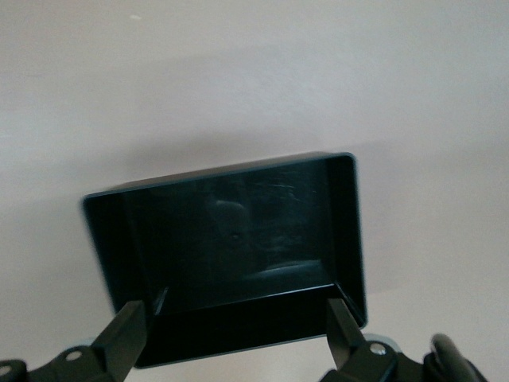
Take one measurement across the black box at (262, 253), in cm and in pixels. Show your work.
Physical size ≈ 31.8 cm
Endpoints: (105, 281), (360, 237)
Size in pixels = sqrt((360 - 105)^2 + (281 - 237)^2) = 259 px
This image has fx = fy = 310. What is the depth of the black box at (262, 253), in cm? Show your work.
Distance from the camera = focal length * physical size / size in pixels = 310 * 31.8 / 259 = 38.1 cm
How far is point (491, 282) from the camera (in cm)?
52.2
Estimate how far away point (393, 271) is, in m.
0.506
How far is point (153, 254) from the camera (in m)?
0.451
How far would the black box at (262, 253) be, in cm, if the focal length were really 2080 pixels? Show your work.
Distance from the camera = focal length * physical size / size in pixels = 2080 * 31.8 / 259 = 255.4 cm
